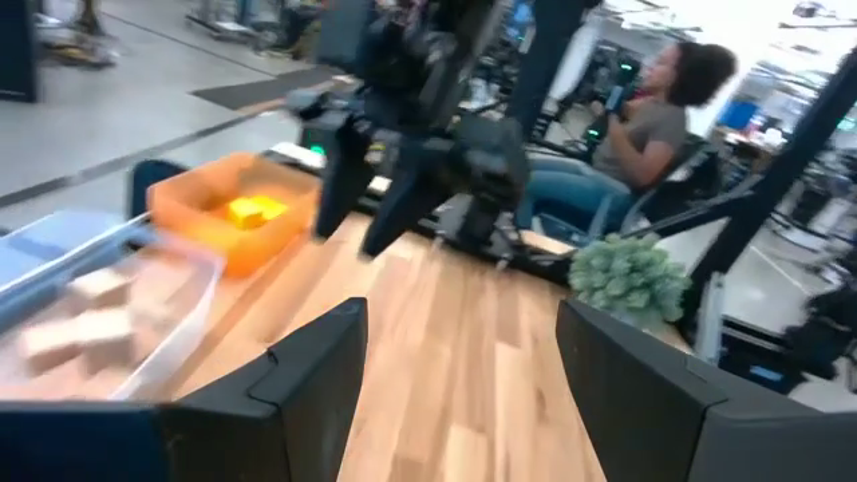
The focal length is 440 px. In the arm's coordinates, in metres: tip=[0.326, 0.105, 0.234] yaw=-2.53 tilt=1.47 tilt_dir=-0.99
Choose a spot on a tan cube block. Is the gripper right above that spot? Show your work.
Tan cube block: at (105, 328)
Where the gripper would land: below the image
Gap right in the image ≈ -0.196 m
Gap up in the image ≈ 0.156 m
Image right, in the arm's axes = (cos(yaw), sin(yaw)) = (cos(-2.53), sin(-2.53)) = (-0.819, -0.574)
Image up, in the arm's axes = (-sin(yaw), cos(yaw)) = (0.574, -0.819)
Move = gap right × image right + gap up × image up = -0.196 × (-0.819, -0.574) + 0.156 × (0.574, -0.819) = (0.250, -0.015) m
New position = tip + move = (0.326, 0.105) + (0.250, -0.015) = (0.576, 0.090) m
Length of the move = √(0.250² + (-0.015)²) = 0.250 m
Lined up (within 0.02 m)? 0.250 ≥ 0.02, so no
